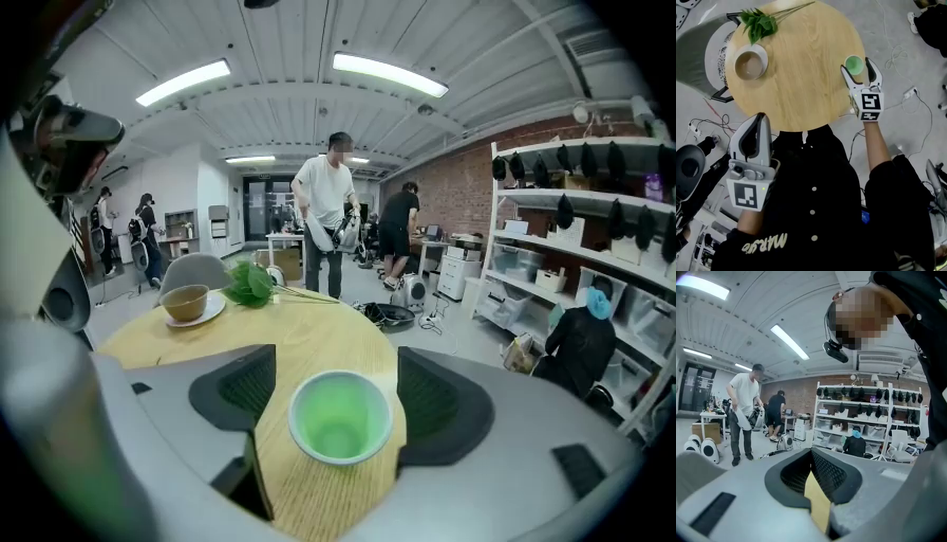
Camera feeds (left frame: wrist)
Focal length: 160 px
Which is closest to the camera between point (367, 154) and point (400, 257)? point (400, 257)
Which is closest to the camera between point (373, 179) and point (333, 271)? point (333, 271)
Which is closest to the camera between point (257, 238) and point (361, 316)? point (361, 316)
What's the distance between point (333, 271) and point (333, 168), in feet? 3.4
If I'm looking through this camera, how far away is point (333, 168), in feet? 4.5
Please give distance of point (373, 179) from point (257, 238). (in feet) 14.6
